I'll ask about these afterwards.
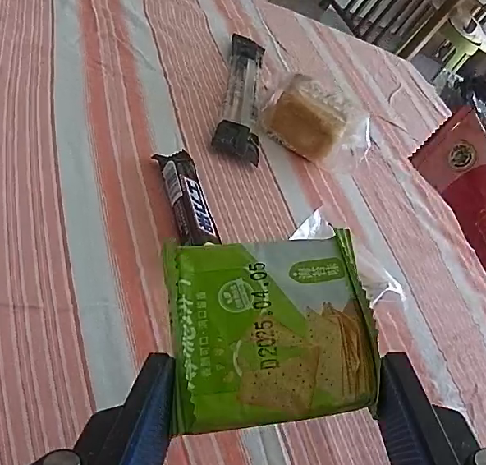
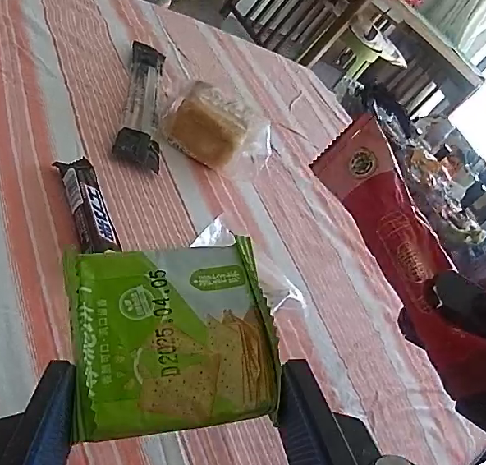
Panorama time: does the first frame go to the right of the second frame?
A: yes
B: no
B
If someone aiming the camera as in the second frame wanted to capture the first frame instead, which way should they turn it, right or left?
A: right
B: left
B
